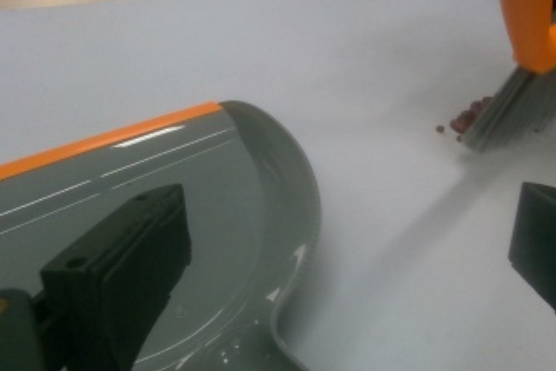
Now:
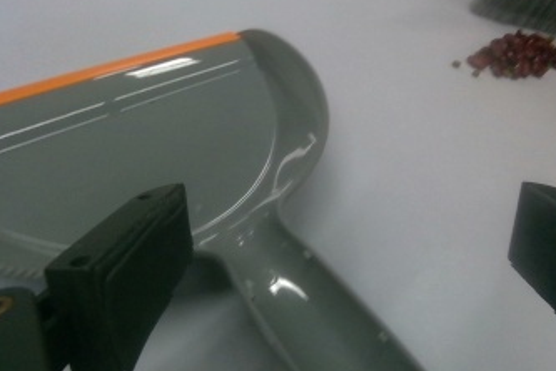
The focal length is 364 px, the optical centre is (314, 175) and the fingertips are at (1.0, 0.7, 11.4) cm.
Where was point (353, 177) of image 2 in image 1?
[346, 264]
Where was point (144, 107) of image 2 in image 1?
[135, 185]
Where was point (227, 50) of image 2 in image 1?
[212, 120]
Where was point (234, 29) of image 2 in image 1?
[215, 99]
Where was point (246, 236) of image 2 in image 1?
[231, 350]
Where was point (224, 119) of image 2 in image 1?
[212, 198]
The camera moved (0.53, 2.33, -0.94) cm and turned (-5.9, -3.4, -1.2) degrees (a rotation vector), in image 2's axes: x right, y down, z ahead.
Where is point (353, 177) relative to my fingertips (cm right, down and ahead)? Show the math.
Match in image 1: (346, 264)
Lens distortion: small
Corrected for the turn = (346, 264) rotated by (5.9, 3.4, 1.2) degrees = (366, 226)
Parallax in y = 226 - 177 = 49 px
Pixels from centre = 226 - 175 = 51 px
Depth = (focal length * move down - pixels from centre * move ahead) / parallax = (364 * 2.33 - 51 * (-0.94)) / 49 = (848.12 - (-47.94)) / 49 = 896.06 / 49 = 18.3 cm
Right of the camera = (x - centre x) * depth / focal length = (353 - 314) * 18.3 / 364 = 2.0 cm
Down from the camera = (y - centre y) * depth / focal length = (177 - 175) * 18.3 / 364 = 0.1 cm
Offset = (right, down, depth) - fingertips = (2.0, 0.1, 18.3) - (1.0, 0.7, 11.4) = (1.0, -0.6, 6.9) cm
If I closed now, would that point be between the fingertips? no
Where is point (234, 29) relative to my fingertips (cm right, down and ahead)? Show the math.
Match in image 1: (215, 99)
Lens distortion: small
Corrected for the turn = (215, 99) rotated by (5.9, 3.4, 1.2) degrees = (238, 58)
Parallax in y = 58 - 29 = 29 px
Pixels from centre = 58 - 175 = -117 px
Depth = (focal length * move down - pixels from centre * move ahead) / parallax = (364 * 2.33 - (-117) * (-0.94)) / 29 = (848.12 - 109.98) / 29 = 738.14 / 29 = 25.5 cm
Right of the camera = (x - centre x) * depth / focal length = (234 - 314) * 25.5 / 364 = -5.6 cm
Down from the camera = (y - centre y) * depth / focal length = (29 - 175) * 25.5 / 364 = -10.2 cm
Offset = (right, down, depth) - fingertips = (-5.6, -10.2, 25.5) - (1.0, 0.7, 11.4) = (-6.6, -10.9, 14.1) cm
If I closed now, would that point be between the fingertips? no
